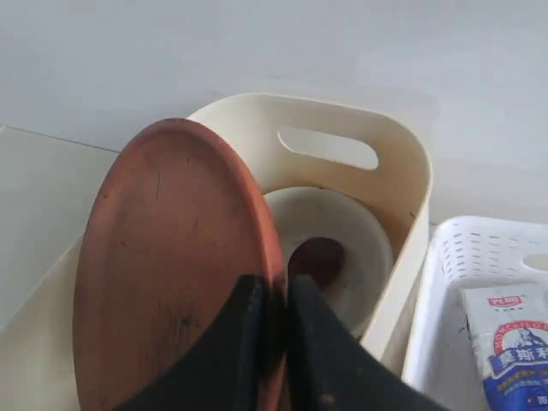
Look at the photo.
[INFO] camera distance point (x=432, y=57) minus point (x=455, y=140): -1.6 in
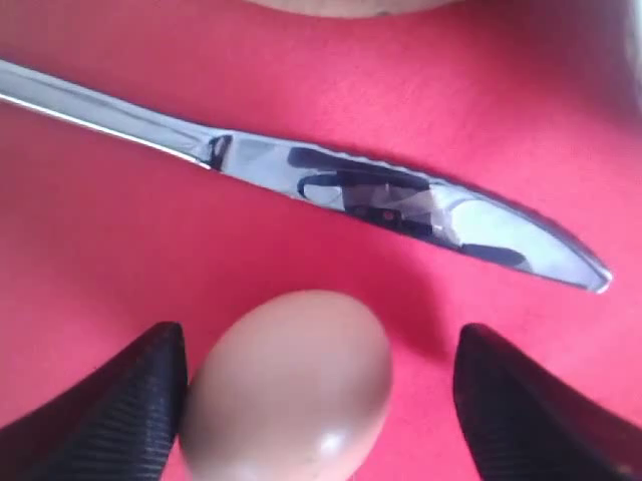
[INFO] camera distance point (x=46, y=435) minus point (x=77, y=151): -2.4 in
